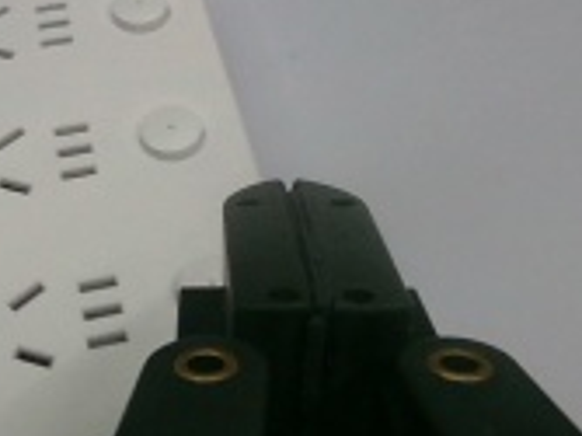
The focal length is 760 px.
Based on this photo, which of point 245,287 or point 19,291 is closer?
point 245,287

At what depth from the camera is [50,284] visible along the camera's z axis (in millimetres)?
149

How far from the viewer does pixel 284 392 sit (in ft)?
0.279

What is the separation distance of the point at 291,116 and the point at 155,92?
0.054m

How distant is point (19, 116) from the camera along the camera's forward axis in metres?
0.173

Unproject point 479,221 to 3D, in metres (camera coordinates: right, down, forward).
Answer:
(0.050, 0.001, 0.207)

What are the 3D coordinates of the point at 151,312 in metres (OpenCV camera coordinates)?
(-0.028, 0.019, 0.147)

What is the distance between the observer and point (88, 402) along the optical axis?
0.445ft

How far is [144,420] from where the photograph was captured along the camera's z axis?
67 millimetres

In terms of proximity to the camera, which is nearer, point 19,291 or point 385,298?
point 385,298

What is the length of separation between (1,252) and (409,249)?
0.336ft

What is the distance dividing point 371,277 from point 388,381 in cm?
1.5

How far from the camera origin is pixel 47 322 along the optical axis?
144mm

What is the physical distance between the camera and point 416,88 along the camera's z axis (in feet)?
0.766

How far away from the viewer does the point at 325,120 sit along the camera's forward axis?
224 millimetres

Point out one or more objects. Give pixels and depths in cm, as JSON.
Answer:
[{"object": "white power strip", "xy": [74, 162], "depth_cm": 16.7}]

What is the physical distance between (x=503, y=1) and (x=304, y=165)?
0.096m
